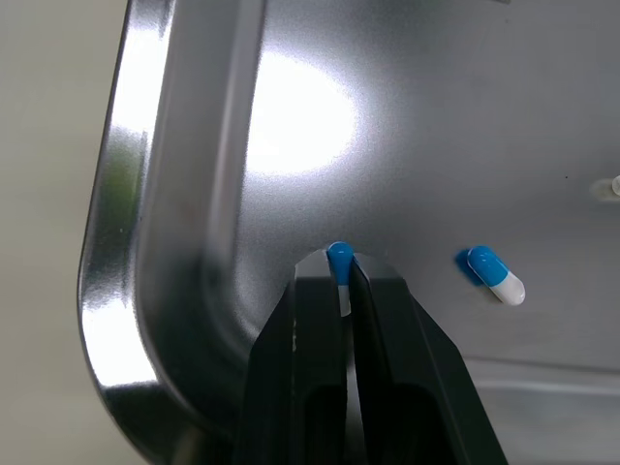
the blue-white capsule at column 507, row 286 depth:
107 mm
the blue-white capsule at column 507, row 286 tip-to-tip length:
21 mm
